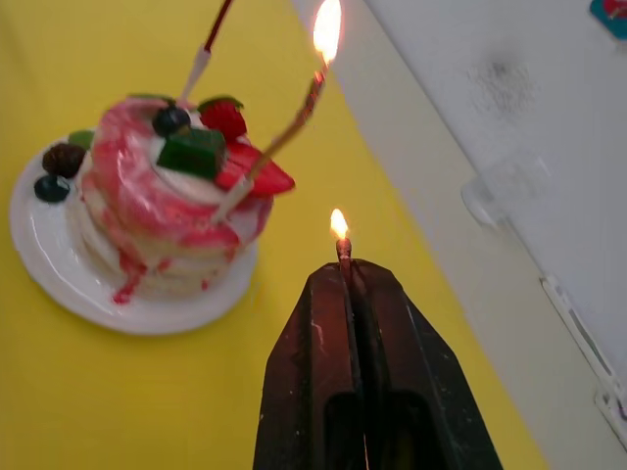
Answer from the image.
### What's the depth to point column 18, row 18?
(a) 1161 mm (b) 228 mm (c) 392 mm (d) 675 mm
(b) 228 mm

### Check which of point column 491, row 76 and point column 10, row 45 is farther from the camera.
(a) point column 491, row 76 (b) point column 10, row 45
(a) point column 491, row 76

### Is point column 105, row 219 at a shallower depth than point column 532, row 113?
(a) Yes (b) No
(a) Yes

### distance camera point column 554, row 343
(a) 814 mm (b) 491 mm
(b) 491 mm

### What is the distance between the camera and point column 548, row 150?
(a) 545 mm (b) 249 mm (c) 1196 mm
(a) 545 mm

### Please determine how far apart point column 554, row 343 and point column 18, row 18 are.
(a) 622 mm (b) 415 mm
(a) 622 mm

